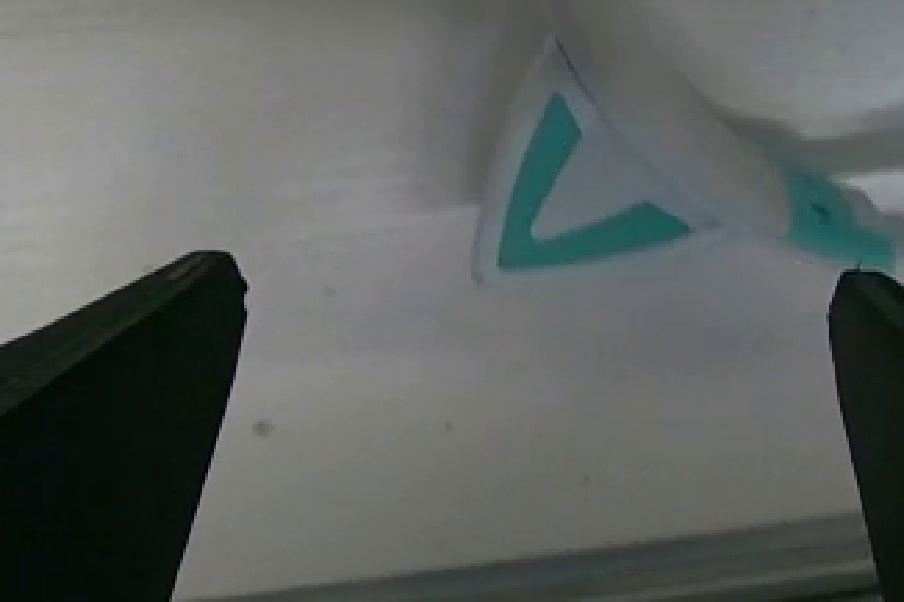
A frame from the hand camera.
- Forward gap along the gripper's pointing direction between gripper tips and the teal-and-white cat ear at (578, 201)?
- Still 0.040 meters.
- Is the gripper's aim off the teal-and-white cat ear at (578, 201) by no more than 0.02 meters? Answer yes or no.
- No.
